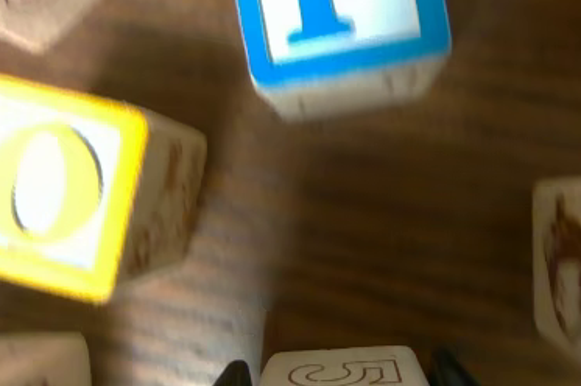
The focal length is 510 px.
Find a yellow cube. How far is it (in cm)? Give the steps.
Location: (73, 178)
Edge pixels: (48, 290), (93, 96)
Apparent size = sqrt((93 - 48)^2 + (290 - 96)^2) = 199 px
Real size: about 3.1 cm
Depth = focal length * real size / apparent size = 510 * 3.1 / 199 = 7.9 cm
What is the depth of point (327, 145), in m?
0.10
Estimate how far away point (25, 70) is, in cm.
10.8
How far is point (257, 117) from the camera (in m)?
0.10
